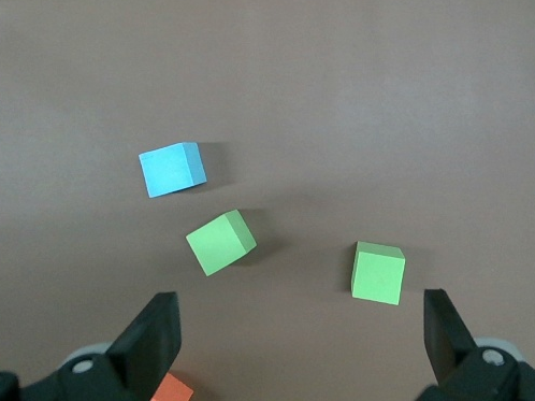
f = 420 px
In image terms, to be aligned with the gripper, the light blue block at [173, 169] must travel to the right.
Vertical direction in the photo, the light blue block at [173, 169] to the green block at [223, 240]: down.
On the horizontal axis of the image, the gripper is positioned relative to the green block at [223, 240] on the right.
